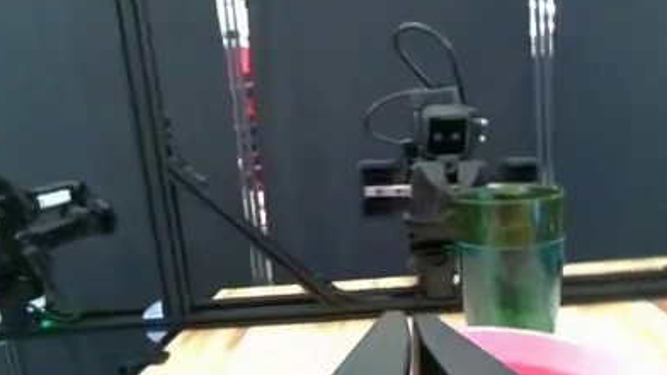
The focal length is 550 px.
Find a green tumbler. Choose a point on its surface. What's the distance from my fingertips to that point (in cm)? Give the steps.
Where the fingertips would meet: pixel (410, 342), depth ≈ 10.9 cm
Green tumbler: pixel (507, 215), depth ≈ 42.5 cm
Forward = object depth − fingertip depth = 42.5 − 10.9 = 31.6 cm
Right of the fingertips ≈ 10.6 cm
Down from the fingertips ≈ -4.4 cm
Distance = √(forward² + right² + down²) = √(31.6² + 10.6² + (-4.4)²) = 33.6 cm
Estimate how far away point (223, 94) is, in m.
1.640
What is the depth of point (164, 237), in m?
0.752
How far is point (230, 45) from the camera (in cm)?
160.3
